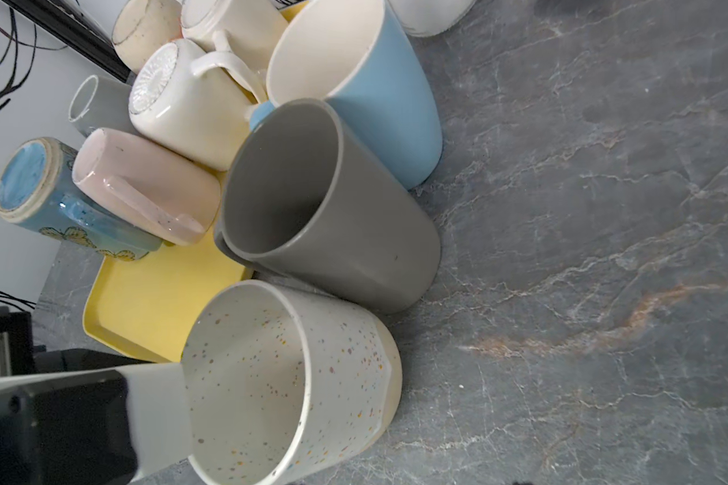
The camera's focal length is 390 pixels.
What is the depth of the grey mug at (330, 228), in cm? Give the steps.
Real size ≈ 7.0 cm
Edges: (310, 283), (362, 143)
Size in the image = √((362 - 310)² + (283 - 143)²) = 149 px
Distance = focal length · real size / size in the image = 390 · 7.0 / 149 = 18.3 cm
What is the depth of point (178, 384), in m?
0.129
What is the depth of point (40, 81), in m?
0.609
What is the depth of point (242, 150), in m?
0.208
